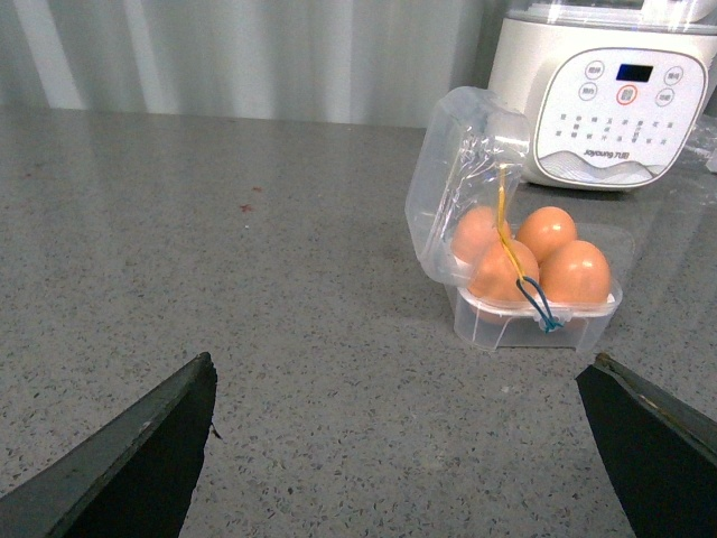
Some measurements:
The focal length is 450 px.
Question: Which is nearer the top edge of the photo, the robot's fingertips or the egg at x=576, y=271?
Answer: The egg at x=576, y=271 is closer to the top edge than the robot's fingertips.

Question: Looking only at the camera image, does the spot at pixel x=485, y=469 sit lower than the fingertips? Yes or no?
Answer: Yes.

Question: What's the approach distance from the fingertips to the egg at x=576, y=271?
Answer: Still 5.6 inches.

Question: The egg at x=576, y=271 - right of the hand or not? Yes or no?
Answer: yes

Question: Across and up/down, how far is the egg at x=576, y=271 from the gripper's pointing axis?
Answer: It's 4.5 inches right and 2.2 inches down in the gripper's frame.

